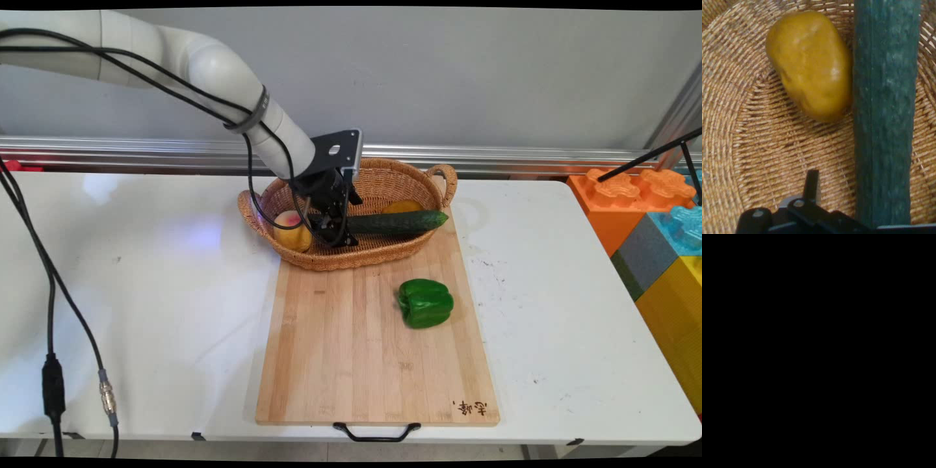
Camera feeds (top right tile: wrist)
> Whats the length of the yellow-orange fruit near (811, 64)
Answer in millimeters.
85
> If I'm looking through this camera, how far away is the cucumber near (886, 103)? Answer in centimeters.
18.1
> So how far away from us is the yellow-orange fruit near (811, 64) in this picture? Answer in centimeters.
21.4
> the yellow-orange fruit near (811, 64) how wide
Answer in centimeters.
5.2
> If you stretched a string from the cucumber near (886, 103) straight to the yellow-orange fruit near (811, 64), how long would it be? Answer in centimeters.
6.3
